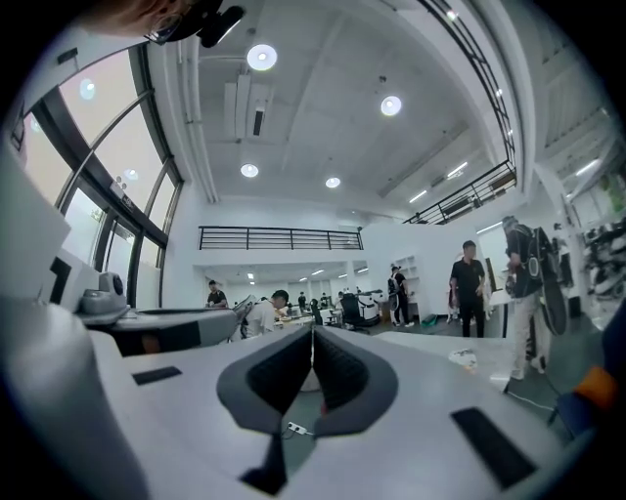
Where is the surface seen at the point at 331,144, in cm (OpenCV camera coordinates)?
(48.9, -348.6, 407.8)

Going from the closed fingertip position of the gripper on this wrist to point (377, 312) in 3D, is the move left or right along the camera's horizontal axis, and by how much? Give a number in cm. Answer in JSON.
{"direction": "right", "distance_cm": 197.1}

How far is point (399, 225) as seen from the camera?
430.4cm

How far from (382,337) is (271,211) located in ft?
16.74

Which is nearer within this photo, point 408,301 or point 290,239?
point 408,301

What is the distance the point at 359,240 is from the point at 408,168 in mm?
3696

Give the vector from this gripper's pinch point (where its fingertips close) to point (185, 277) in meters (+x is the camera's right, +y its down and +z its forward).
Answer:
(-3.535, 0.638, 3.090)

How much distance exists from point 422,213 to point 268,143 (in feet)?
19.67

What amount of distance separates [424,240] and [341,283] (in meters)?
3.63

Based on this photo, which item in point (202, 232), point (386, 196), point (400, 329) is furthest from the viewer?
point (386, 196)

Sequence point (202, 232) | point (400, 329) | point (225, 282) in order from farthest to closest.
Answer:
point (225, 282) > point (202, 232) > point (400, 329)

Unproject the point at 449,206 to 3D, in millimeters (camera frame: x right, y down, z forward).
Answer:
(4707, -1624, 4003)

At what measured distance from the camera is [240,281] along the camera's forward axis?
5.28 metres

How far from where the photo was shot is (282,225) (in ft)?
16.53

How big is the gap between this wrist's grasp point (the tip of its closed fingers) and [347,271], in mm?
5461

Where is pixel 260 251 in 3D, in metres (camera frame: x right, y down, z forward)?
(-1.726, -0.030, 4.435)

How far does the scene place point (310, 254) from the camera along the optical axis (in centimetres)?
501.0

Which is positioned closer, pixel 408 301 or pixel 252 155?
pixel 408 301

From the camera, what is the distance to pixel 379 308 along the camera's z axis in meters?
4.49

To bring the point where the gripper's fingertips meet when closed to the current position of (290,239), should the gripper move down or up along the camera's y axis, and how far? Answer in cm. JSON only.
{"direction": "up", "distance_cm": 48.5}

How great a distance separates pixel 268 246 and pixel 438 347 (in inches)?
182.73

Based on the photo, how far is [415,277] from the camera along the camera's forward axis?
12.313 ft

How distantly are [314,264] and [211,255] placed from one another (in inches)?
130.23

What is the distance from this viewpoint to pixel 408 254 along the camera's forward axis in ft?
13.09

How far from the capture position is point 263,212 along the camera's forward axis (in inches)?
198.96

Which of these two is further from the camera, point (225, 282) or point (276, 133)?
point (225, 282)

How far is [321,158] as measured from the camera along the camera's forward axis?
457.6 cm
